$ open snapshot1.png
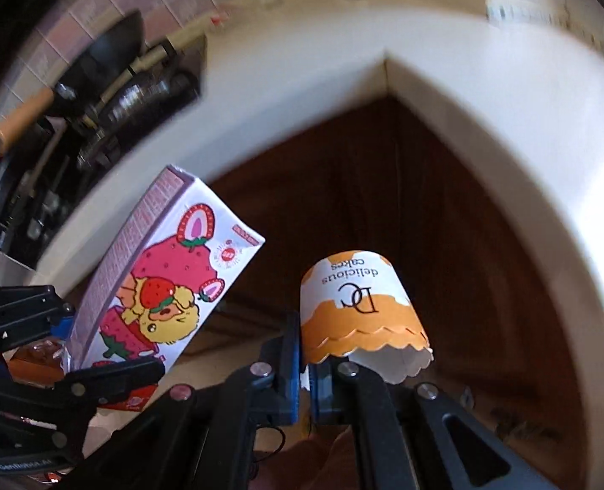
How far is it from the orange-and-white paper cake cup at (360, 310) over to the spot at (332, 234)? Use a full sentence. A straight line from the orange-and-white paper cake cup at (360, 310) to the spot at (332, 234) would be 292mm long.
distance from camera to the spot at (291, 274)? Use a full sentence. The distance from the camera to the spot at (291, 274) is 475mm.
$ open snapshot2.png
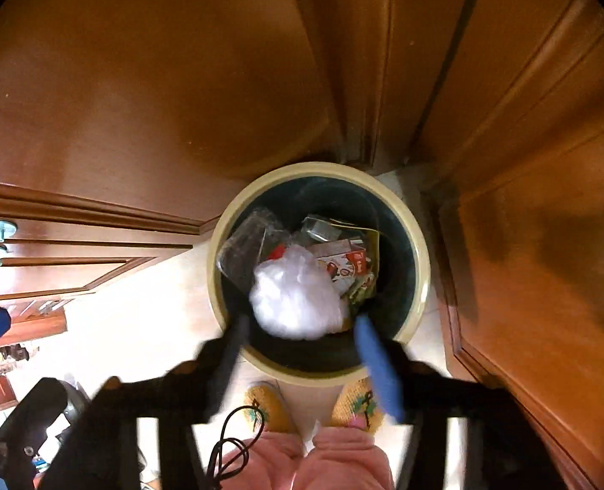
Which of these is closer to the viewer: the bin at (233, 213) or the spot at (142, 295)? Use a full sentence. Between the bin at (233, 213) and the spot at (142, 295), the one more in the foreground is the bin at (233, 213).
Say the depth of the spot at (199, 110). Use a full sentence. From where the picture was taken, the spot at (199, 110) is about 140mm away.
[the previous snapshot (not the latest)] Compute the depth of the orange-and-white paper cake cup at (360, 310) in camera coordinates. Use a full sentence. In camera coordinates, the orange-and-white paper cake cup at (360, 310) has a depth of 94mm.
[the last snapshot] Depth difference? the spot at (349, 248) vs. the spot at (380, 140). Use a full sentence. The spot at (349, 248) sits deeper in the scene than the spot at (380, 140), by 102mm.
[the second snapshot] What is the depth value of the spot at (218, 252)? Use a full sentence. The distance from the camera to the spot at (218, 252) is 276mm.
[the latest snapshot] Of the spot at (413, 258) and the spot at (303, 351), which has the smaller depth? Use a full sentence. Of the spot at (413, 258) and the spot at (303, 351), nearest the camera position is the spot at (413, 258).
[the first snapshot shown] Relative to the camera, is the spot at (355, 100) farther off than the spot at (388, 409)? Yes.
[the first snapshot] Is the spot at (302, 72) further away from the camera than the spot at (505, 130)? Yes.
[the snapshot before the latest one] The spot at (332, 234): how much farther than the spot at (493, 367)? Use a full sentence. The extra depth of the spot at (332, 234) over the spot at (493, 367) is 161mm.
